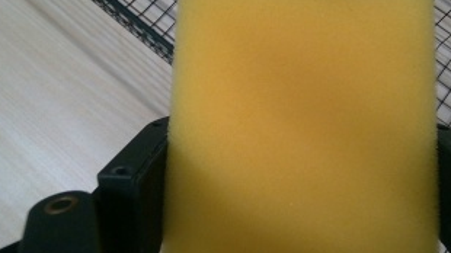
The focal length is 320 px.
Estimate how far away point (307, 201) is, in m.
0.073
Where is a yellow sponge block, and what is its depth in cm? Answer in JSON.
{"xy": [300, 201], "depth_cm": 7.3}
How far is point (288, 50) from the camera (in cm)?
7.5
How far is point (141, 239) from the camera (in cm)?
6.6
